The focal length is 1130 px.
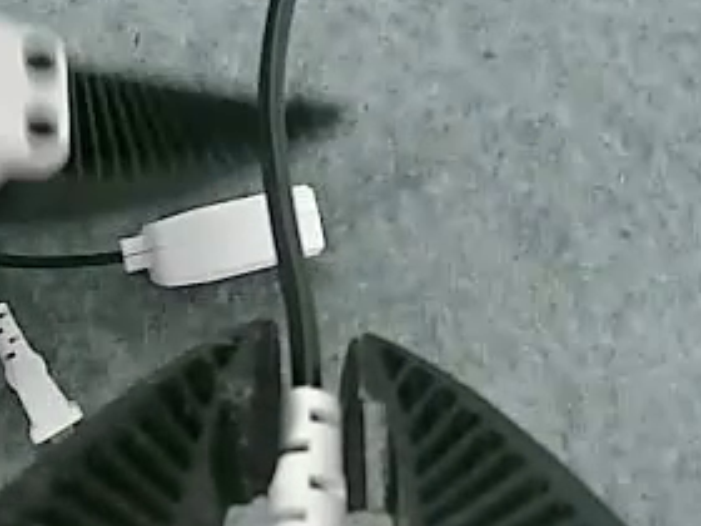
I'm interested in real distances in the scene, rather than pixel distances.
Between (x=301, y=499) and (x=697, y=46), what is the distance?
330 mm

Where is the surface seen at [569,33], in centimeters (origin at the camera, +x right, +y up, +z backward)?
(7.8, 8.1, -39.2)

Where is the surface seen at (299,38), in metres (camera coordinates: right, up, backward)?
(-0.017, 0.072, -0.360)

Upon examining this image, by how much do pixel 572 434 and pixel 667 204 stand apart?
9.0cm

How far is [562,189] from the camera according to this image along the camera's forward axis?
0.38 m

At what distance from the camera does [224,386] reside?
0.401 feet

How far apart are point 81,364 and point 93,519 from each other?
234mm

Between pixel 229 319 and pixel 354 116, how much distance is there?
77 mm

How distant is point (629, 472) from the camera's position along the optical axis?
377mm

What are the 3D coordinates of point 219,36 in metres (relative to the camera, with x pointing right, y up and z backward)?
(-0.041, 0.071, -0.351)

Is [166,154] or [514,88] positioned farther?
[514,88]

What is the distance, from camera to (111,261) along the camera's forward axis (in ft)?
1.08

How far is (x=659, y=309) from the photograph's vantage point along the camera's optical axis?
1.276 feet

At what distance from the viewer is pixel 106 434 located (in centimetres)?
10.9

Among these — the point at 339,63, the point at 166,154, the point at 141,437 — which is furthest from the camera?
the point at 339,63

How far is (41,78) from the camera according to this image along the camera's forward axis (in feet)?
0.54

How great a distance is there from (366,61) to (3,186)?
0.705 ft

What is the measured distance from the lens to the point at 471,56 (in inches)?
14.91

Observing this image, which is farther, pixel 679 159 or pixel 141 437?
pixel 679 159

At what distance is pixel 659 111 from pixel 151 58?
0.18 meters

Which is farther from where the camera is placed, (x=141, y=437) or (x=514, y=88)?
(x=514, y=88)

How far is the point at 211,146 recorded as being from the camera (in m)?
0.19

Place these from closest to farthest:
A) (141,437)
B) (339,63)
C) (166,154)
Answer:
(141,437) < (166,154) < (339,63)
